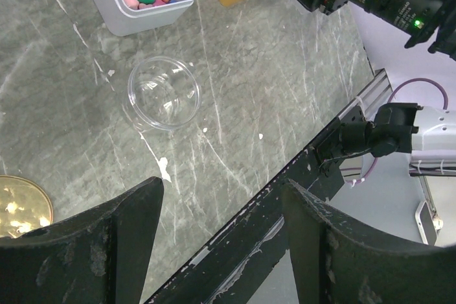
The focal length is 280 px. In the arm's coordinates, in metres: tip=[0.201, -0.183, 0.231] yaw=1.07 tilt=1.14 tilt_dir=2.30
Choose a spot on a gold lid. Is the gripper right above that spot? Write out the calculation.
Gold lid: at (5, 206)
Where the gripper would land: (115, 185)
Error right in the image ≈ -0.100 m
Error up in the image ≈ -0.022 m
Image right, in the arm's axes = (cos(yaw), sin(yaw)) = (cos(1.07), sin(1.07)) = (0.480, 0.877)
Image up, in the arm's axes = (-sin(yaw), cos(yaw)) = (-0.877, 0.480)
Move = error right * image right + error up * image up = -0.100 * (0.480, 0.877) + (-0.022) * (-0.877, 0.480) = (-0.029, -0.098) m
New position = tip + move = (0.201, -0.183) + (-0.029, -0.098) = (0.172, -0.281) m
Length of the move = sqrt((-0.029)^2 + (-0.098)^2) = 0.102 m
Lined up (within 0.02 m)? 0.102 >= 0.02, so no
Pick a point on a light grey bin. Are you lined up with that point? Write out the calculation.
Light grey bin: at (127, 21)
Where the gripper would land: (115, 185)
Error right in the image ≈ -0.012 m (measured in the arm's xy plane; from this camera angle, the point appears right of the landing spot)
Error up in the image ≈ 0.177 m
Image right, in the arm's axes = (cos(yaw), sin(yaw)) = (cos(1.07), sin(1.07)) = (0.480, 0.877)
Image up, in the arm's axes = (-sin(yaw), cos(yaw)) = (-0.877, 0.480)
Move = error right * image right + error up * image up = -0.012 * (0.480, 0.877) + 0.177 * (-0.877, 0.480) = (-0.161, 0.074) m
New position = tip + move = (0.201, -0.183) + (-0.161, 0.074) = (0.040, -0.109) m
Length of the move = sqrt((-0.161)^2 + 0.074^2) = 0.177 m
Lined up (within 0.02 m)? 0.177 >= 0.02, so no
